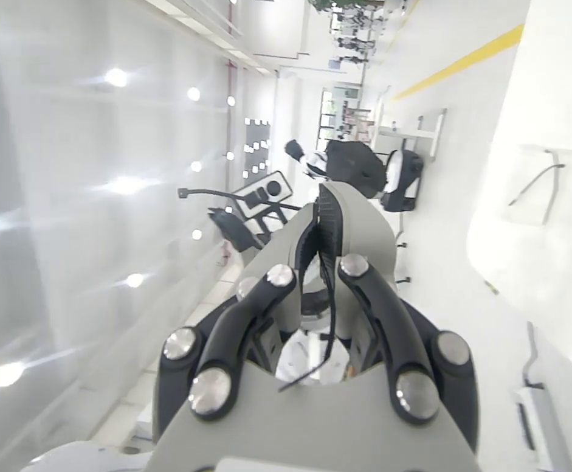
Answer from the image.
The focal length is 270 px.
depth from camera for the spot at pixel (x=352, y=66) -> The spot at pixel (x=352, y=66) is at a depth of 669.2 centimetres.
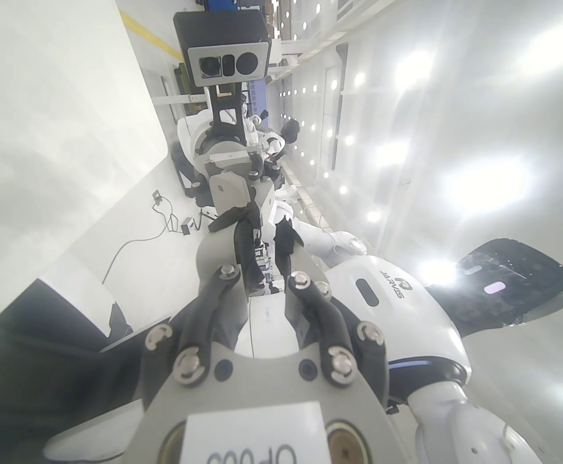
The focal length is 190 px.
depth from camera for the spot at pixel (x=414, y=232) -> The spot at pixel (x=414, y=232) is at a depth of 488.3 centimetres.
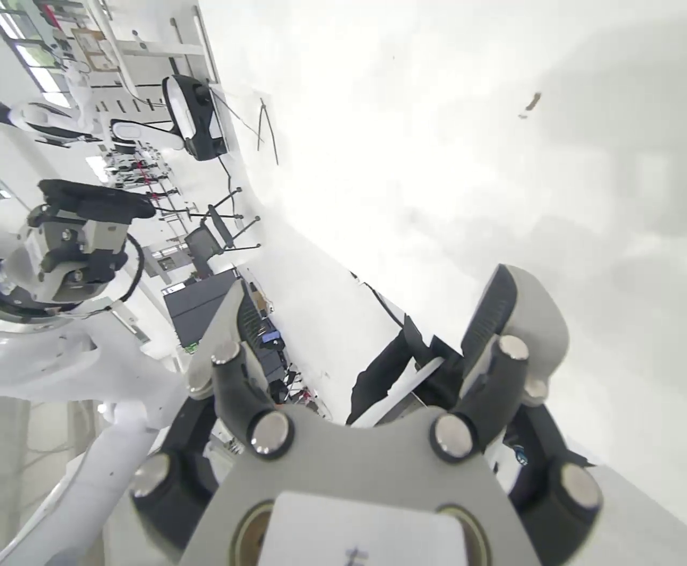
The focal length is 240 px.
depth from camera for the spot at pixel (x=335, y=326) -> The spot at pixel (x=335, y=326) is at a depth of 241.4 centimetres.
